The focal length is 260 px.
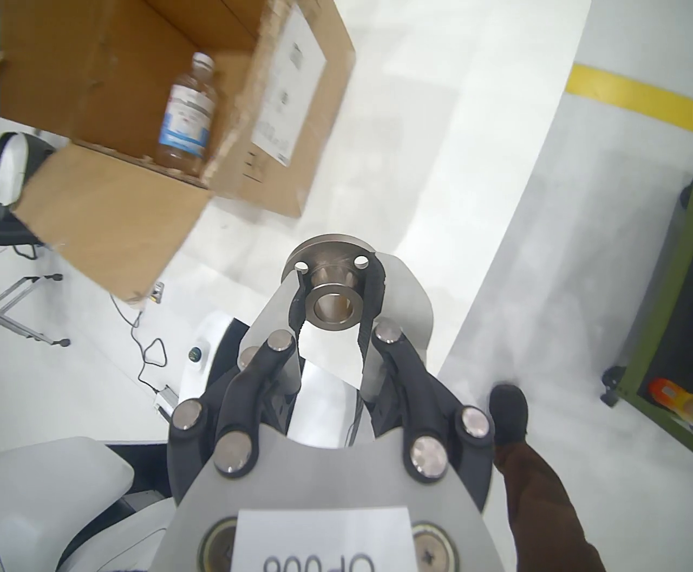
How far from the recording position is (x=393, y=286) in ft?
0.331

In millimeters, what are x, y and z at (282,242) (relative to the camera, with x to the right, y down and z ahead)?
(-86, -49, 402)

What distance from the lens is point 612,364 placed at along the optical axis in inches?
28.58

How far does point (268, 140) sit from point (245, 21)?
21.5cm

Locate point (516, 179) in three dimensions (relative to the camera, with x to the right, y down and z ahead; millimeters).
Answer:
(205, -109, 288)

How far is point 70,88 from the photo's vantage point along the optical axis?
1.033 feet

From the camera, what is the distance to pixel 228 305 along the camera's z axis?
443mm

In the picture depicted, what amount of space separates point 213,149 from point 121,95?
148 mm

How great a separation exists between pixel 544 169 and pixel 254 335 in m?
1.041

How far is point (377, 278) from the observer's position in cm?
10.8

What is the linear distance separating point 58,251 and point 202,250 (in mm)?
224

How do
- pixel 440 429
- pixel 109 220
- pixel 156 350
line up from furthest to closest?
pixel 156 350 > pixel 109 220 > pixel 440 429

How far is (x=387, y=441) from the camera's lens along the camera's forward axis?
0.062 meters

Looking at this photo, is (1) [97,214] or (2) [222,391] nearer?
(2) [222,391]

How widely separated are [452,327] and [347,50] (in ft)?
1.218

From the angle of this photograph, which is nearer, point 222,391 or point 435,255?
point 222,391

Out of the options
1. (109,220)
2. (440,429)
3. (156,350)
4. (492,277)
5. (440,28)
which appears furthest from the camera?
(156,350)

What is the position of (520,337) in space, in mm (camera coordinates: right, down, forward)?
(594, 207, 816)

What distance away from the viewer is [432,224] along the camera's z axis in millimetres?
323

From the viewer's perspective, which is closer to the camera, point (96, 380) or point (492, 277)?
point (492, 277)

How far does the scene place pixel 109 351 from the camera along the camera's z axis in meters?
1.516

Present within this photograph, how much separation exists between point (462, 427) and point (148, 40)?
0.599m

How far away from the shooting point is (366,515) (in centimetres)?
4.8
